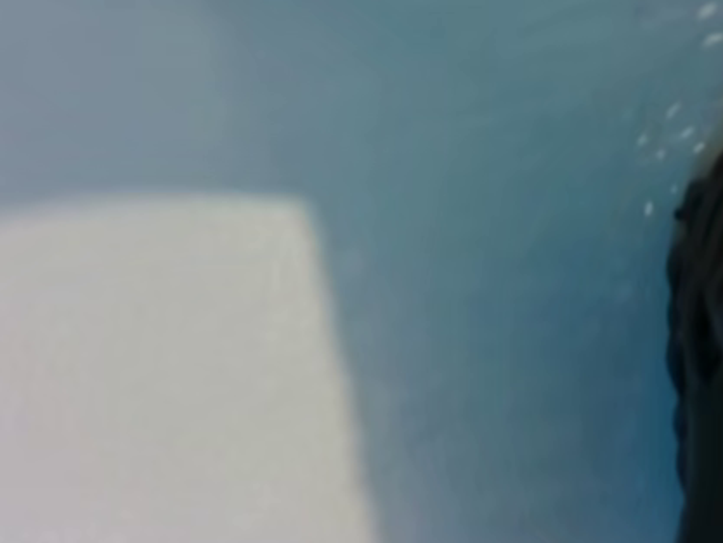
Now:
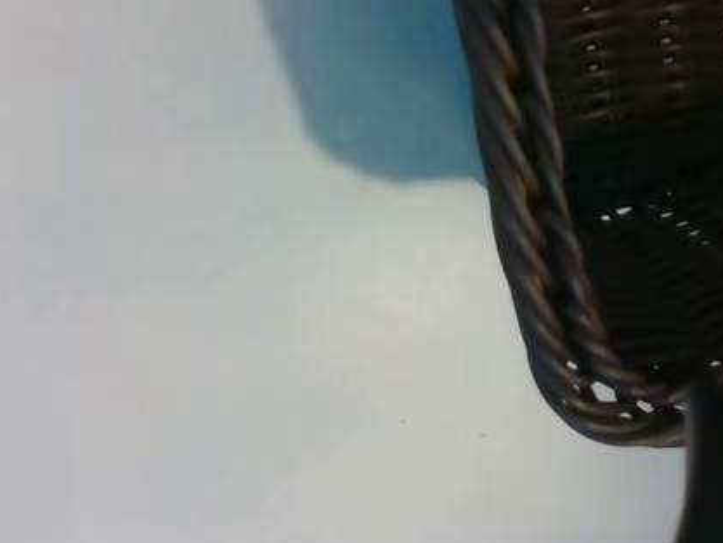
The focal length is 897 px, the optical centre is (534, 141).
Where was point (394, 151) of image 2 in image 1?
out of view
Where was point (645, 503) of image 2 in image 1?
out of view
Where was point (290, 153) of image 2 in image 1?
out of view
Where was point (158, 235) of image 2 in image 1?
out of view
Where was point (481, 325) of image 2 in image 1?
out of view
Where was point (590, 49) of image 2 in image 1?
out of view
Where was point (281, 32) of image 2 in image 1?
out of view
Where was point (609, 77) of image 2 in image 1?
out of view
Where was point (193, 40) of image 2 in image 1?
out of view
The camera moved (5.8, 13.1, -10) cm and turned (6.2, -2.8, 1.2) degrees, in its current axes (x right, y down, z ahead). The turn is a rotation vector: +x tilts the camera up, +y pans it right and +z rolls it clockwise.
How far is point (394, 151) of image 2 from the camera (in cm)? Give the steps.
In image 1: out of view, so can't triangulate
Depth by eye ≈ 19.9 cm
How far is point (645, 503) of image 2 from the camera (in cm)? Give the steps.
In image 1: out of view, so can't triangulate
Depth by eye ≈ 25.9 cm
